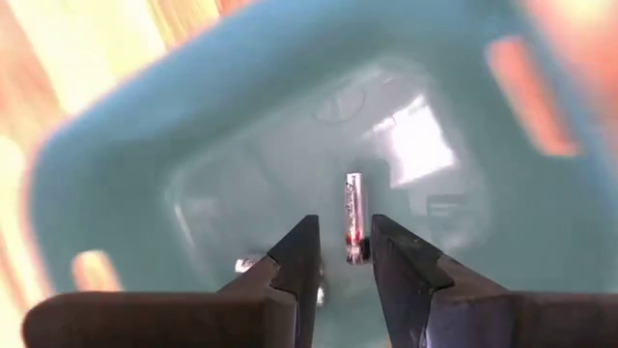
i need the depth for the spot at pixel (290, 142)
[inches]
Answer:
8.1in
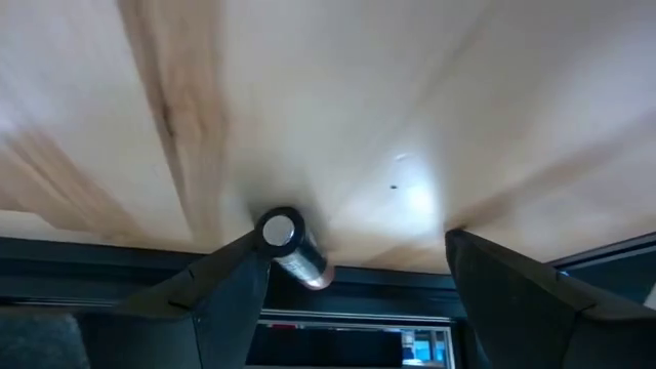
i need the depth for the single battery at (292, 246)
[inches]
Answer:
3.7in
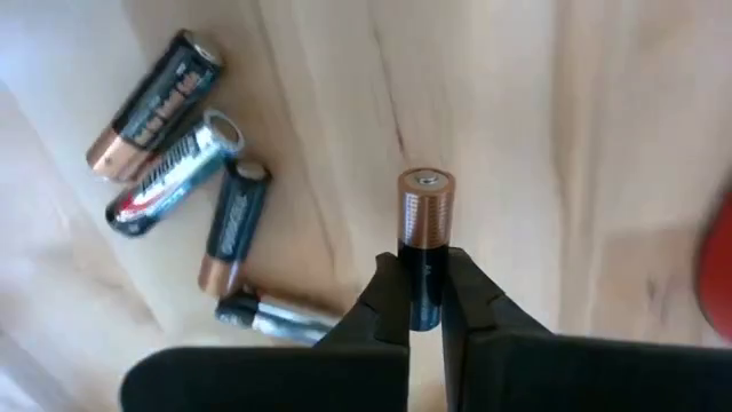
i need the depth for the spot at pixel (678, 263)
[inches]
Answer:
5.3in
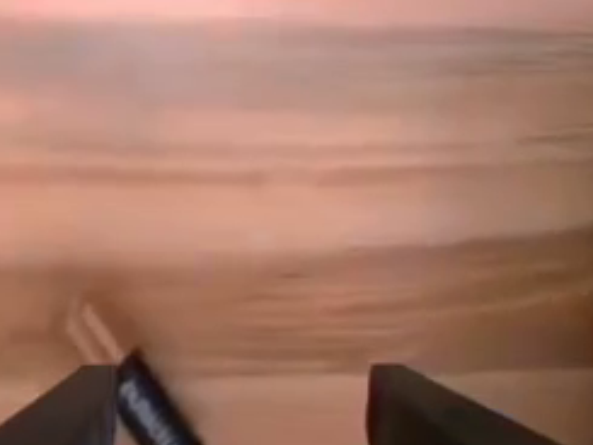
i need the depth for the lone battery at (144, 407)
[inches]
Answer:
7.0in
